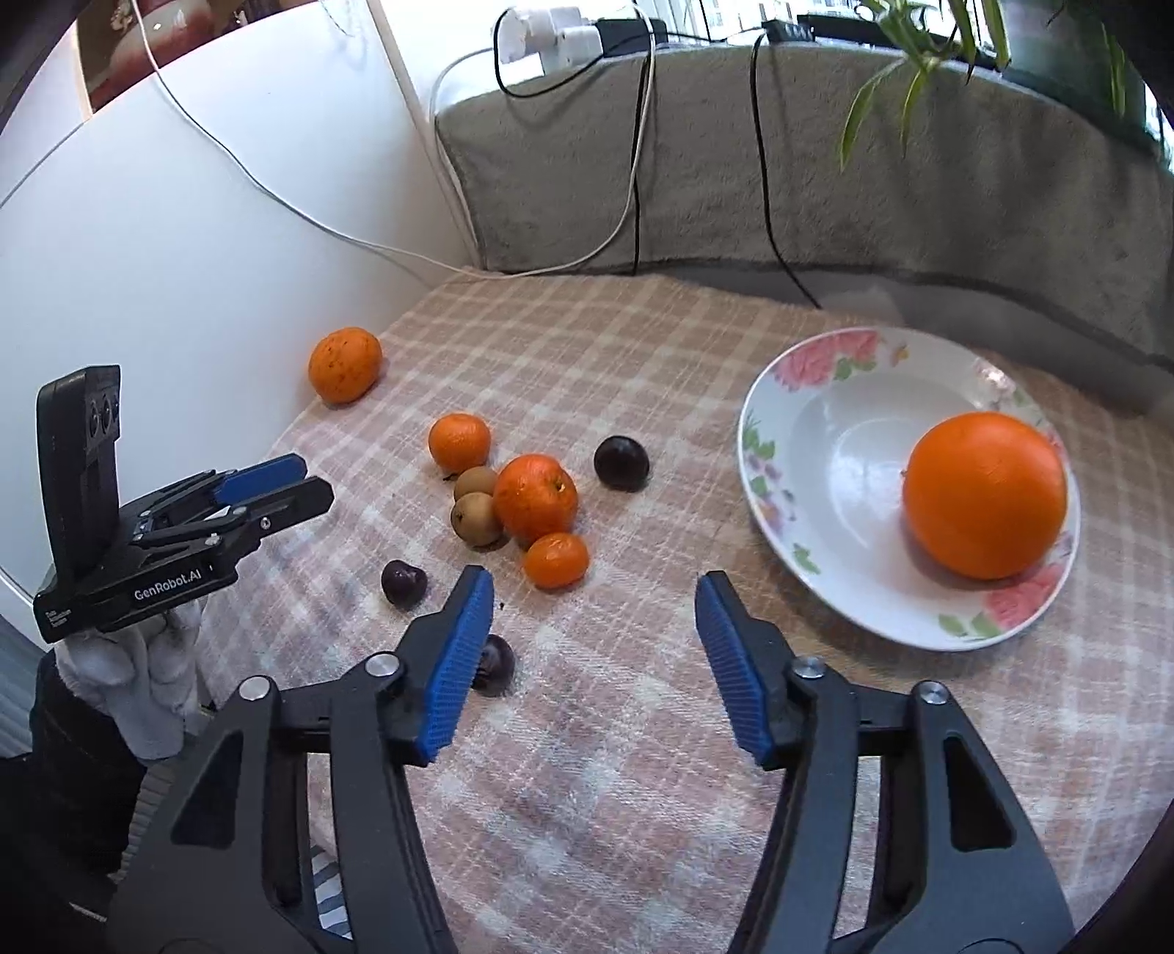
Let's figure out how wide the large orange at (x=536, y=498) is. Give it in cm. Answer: about 3.8 centimeters
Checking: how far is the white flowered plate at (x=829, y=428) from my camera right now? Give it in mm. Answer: about 205 millimeters
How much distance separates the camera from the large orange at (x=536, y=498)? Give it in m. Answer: about 0.195 meters
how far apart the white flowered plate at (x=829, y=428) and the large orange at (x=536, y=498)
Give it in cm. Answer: about 14.8 centimeters
